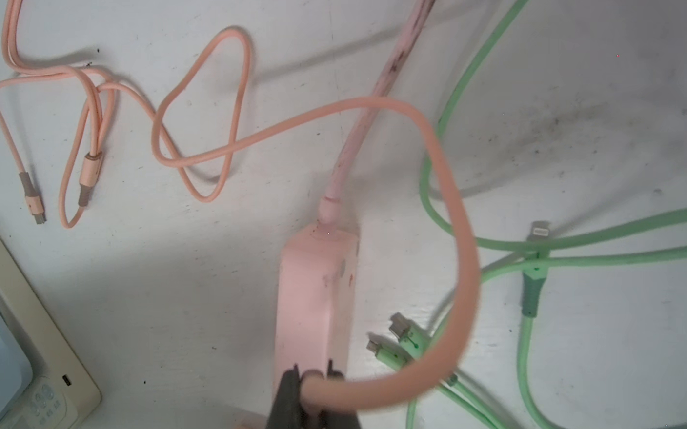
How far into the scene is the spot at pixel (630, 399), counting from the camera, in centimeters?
Somewhere near 16.3 centimeters.
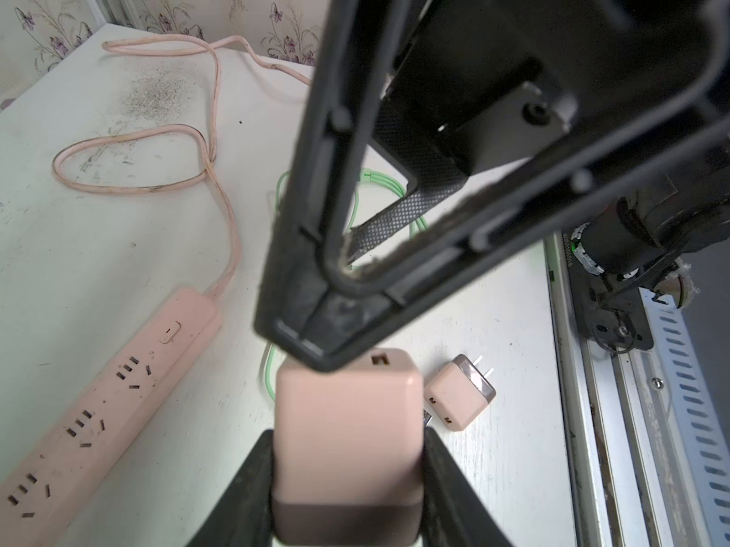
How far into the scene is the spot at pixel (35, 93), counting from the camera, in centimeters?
Somewhere near 39.3 centimeters.
